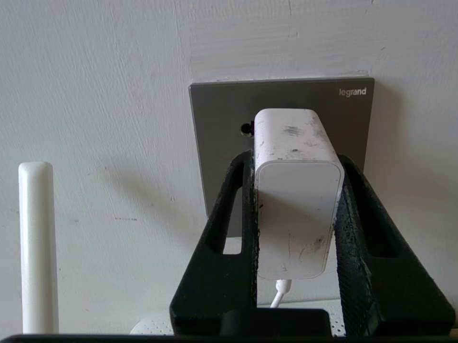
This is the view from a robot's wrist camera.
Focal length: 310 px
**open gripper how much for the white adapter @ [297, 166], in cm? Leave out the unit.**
2.8

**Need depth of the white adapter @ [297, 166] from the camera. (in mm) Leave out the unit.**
99

